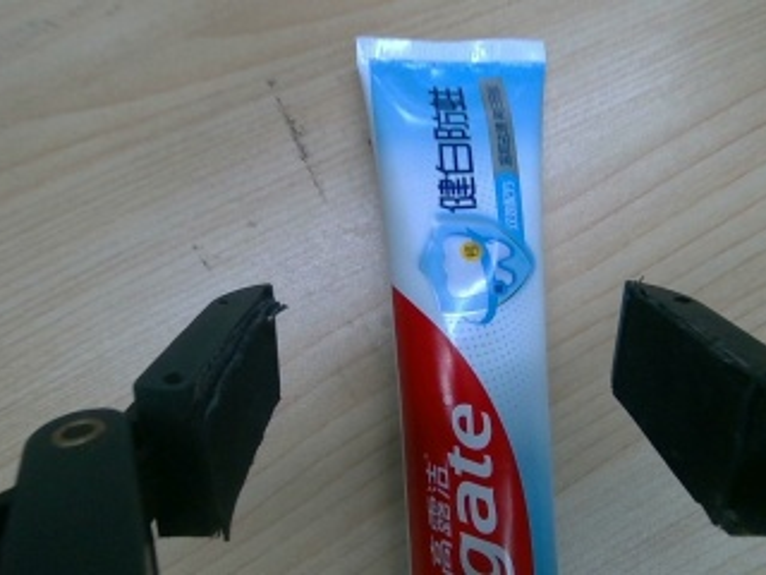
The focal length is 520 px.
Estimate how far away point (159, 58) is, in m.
0.168
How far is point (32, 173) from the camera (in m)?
0.164
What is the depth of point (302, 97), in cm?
16.7
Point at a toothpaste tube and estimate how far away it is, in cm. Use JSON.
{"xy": [453, 92], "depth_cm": 15.4}
